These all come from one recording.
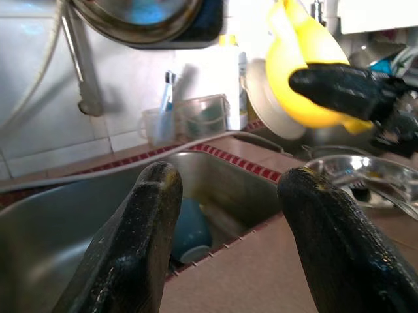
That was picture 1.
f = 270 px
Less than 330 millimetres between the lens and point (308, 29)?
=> Yep
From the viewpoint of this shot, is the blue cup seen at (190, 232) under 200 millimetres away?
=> Nope
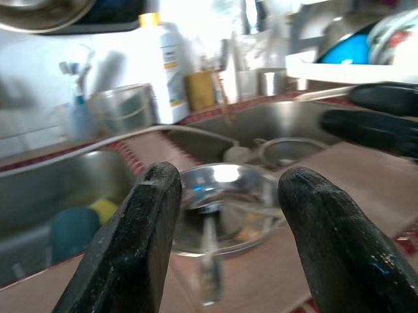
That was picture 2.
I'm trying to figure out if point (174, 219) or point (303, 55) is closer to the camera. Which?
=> Looking at point (174, 219) and point (303, 55), the camera sits closer to point (174, 219).
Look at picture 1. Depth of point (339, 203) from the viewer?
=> Seen from the camera, point (339, 203) lies at a depth of 71 millimetres.
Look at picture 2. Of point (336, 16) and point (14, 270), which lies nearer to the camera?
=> Comparing point (336, 16) with point (14, 270), the nearer to the camera is point (14, 270).
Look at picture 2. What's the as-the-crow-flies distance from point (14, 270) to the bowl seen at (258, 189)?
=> In the real scene, point (14, 270) and the bowl seen at (258, 189) are separated by 461 millimetres, point to point.
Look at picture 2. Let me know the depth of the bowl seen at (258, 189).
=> The bowl seen at (258, 189) lies at roughly 278 millimetres from the camera.
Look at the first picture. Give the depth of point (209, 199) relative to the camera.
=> The distance from the camera to point (209, 199) is 582 millimetres.
